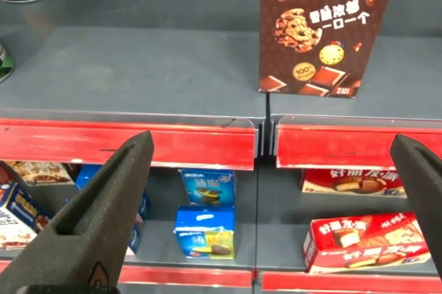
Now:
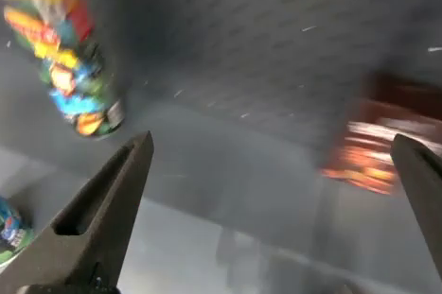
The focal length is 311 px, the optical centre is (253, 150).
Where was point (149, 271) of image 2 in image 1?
[98, 66]
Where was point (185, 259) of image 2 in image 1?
[134, 53]
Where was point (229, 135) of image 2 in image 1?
out of view
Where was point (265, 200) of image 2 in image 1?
[207, 6]
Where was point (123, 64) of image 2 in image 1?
out of view
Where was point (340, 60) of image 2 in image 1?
out of view
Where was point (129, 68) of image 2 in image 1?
out of view
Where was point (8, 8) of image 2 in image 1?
out of view
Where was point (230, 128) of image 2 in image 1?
out of view
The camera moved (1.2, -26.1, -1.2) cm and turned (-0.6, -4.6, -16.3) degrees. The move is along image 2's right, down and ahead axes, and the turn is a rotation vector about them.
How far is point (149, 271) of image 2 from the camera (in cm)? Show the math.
In image 1: (98, 66)
Lens distortion: small
Without the rotation = (98, 66) rotated by (0.6, 4.6, 16.3) degrees = (156, 30)
Parallax in y = 30 - 271 = -241 px
Pixels from centre = 30 - 150 = -120 px
Depth = (focal length × move down - pixels from centre × move ahead) / parallax = (311 × (-26.1) - (-120) × (-1.2)) / (-241) = (-8117.1 - 144) / (-241) = -8261.1 / (-241) = 34.3 cm
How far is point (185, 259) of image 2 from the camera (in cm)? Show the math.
In image 1: (134, 53)
Lens distortion: small
Without the rotation = (134, 53) rotated by (0.6, 4.6, 16.3) degrees = (193, 26)
Parallax in y = 26 - 259 = -233 px
Pixels from centre = 26 - 150 = -124 px
Depth = (focal length × move down - pixels from centre × move ahead) / parallax = (311 × (-26.1) - (-124) × (-1.2)) / (-233) = (-8117.1 - 148.8) / (-233) = -8265.9 / (-233) = 35.5 cm
